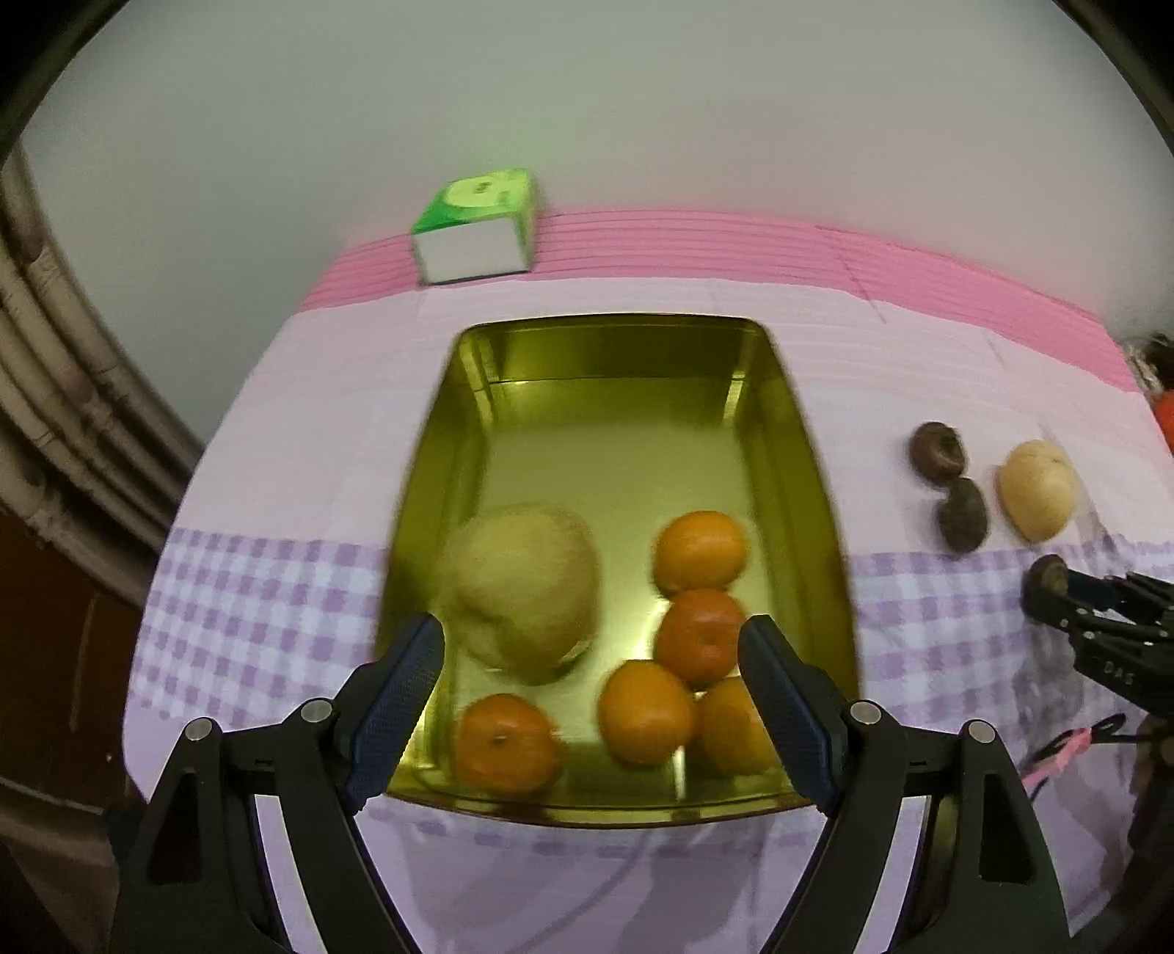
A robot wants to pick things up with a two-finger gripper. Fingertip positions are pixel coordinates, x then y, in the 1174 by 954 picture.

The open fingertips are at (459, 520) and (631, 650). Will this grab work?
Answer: Yes

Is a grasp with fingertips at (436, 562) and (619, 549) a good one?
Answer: Yes

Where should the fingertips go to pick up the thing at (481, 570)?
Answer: [[430, 649], [620, 540]]

